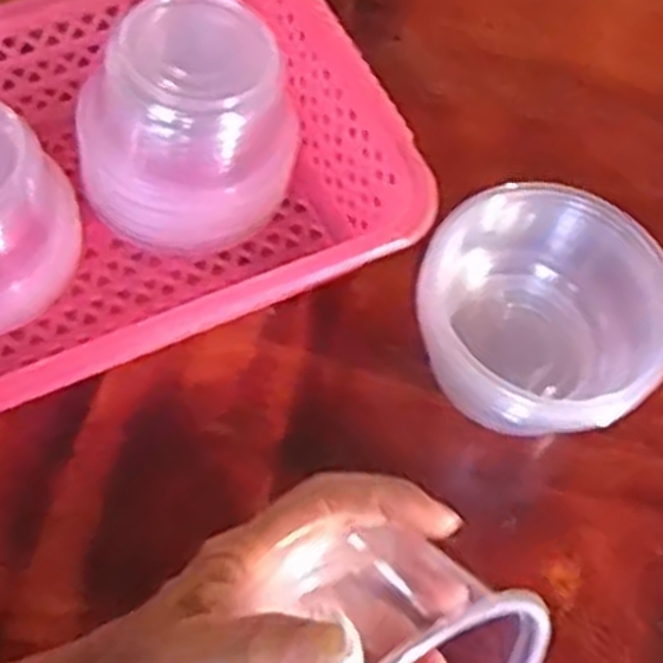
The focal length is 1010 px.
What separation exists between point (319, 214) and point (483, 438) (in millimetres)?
150

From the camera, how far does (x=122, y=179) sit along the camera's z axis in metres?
0.529

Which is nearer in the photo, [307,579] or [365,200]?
[307,579]

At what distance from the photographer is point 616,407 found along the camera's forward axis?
46.4cm

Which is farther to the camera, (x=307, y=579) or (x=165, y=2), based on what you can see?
(x=165, y=2)

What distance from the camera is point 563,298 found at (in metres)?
0.506

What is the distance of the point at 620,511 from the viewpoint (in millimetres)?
515

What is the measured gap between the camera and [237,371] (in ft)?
1.709

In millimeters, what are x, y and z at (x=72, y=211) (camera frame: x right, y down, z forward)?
(-137, -63, 519)

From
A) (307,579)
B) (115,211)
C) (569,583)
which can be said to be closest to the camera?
(307,579)

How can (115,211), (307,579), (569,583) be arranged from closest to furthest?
(307,579)
(569,583)
(115,211)

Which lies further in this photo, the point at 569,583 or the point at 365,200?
the point at 365,200

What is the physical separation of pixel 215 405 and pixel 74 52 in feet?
0.709

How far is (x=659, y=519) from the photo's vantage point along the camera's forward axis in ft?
1.685

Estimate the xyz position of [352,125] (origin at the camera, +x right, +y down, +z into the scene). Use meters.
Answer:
(0.011, -0.108, 0.524)

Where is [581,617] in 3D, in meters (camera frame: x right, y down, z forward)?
(0.114, 0.131, 0.486)

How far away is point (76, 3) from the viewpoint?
0.529 metres

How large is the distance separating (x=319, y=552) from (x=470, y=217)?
206mm

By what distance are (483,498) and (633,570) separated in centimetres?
7.5

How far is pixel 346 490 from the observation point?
0.346 meters

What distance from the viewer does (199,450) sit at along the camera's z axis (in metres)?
0.506

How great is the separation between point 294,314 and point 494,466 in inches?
5.05

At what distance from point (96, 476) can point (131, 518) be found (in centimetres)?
2.6
